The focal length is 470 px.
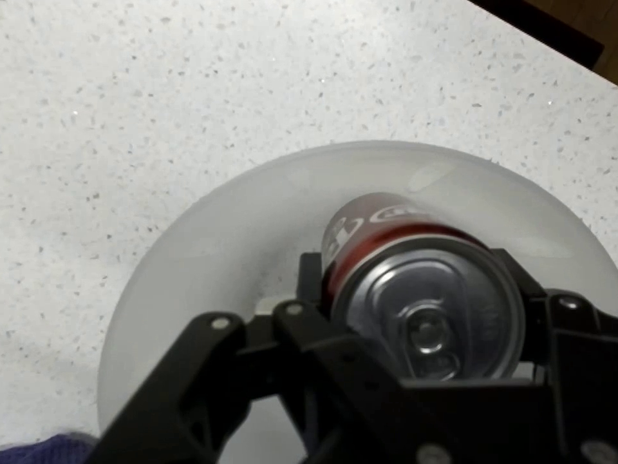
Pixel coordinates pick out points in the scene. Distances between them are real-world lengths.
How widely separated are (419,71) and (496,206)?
0.077 m

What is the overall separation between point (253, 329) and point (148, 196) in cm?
14.5

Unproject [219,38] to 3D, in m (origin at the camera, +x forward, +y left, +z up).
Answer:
(0.228, 0.043, 0.093)

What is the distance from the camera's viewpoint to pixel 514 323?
0.135 meters

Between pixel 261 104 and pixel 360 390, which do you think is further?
pixel 261 104

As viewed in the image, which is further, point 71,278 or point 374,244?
point 71,278

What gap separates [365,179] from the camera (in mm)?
228

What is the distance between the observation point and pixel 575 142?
9.50 inches

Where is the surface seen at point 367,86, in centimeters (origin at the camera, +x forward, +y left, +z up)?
(23.4, -2.9, 7.2)

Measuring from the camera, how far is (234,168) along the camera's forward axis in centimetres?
24.1

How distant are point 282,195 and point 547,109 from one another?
0.141m

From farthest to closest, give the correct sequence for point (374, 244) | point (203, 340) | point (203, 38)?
1. point (203, 38)
2. point (374, 244)
3. point (203, 340)

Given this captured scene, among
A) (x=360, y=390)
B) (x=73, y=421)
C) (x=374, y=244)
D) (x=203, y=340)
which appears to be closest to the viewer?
(x=360, y=390)

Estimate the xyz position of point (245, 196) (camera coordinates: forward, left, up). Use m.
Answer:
(0.226, 0.030, 0.017)

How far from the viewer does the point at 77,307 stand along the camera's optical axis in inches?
10.00

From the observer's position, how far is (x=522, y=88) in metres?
0.235

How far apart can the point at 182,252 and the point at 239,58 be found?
0.324 feet

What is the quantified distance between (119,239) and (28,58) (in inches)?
3.76

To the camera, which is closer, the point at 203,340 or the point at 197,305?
the point at 203,340

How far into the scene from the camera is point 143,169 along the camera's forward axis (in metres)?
0.240

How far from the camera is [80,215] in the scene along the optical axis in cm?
24.4

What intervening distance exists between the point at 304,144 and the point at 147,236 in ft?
0.309

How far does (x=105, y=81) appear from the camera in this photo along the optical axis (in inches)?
9.10
